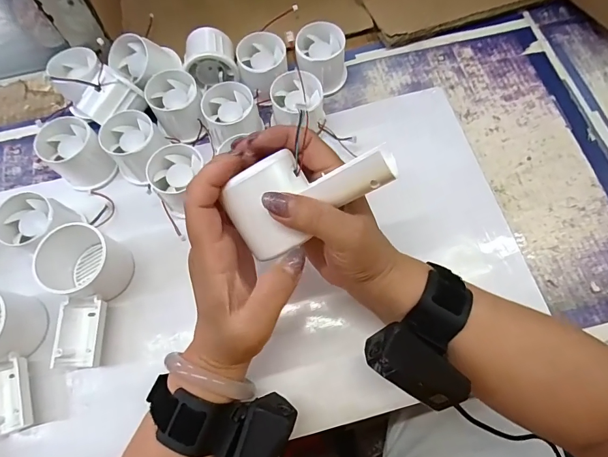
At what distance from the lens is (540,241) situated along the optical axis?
34.8 centimetres

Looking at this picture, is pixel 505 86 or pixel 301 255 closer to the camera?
pixel 301 255

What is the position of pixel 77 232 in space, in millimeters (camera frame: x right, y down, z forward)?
(-210, 4, 344)

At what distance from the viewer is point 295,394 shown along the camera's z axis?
1.115ft

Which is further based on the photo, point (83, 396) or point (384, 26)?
point (384, 26)

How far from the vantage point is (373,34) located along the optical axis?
0.433 metres

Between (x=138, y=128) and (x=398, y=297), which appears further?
(x=138, y=128)

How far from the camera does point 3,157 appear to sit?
1.303ft

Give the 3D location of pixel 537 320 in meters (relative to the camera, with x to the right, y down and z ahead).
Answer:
(0.173, 0.069, 0.276)

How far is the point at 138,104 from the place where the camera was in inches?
14.45

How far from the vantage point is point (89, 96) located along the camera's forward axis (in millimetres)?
356

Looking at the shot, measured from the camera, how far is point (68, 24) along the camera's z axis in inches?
14.34

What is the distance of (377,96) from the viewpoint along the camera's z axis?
40.7 cm

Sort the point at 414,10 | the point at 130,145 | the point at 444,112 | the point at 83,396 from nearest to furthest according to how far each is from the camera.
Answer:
1. the point at 83,396
2. the point at 130,145
3. the point at 444,112
4. the point at 414,10

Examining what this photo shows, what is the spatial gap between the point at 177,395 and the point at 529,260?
12.60 inches

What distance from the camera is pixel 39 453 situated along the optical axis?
0.305 m

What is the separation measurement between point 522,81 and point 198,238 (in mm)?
393

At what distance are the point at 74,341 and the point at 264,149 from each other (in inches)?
9.38

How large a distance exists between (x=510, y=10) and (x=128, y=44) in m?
0.425

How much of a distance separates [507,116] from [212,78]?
31.9 cm

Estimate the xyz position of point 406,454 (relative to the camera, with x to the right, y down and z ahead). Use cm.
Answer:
(12.4, 27.4, 44.9)

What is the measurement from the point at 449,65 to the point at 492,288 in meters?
0.253

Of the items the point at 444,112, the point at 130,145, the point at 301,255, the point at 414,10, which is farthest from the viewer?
the point at 414,10
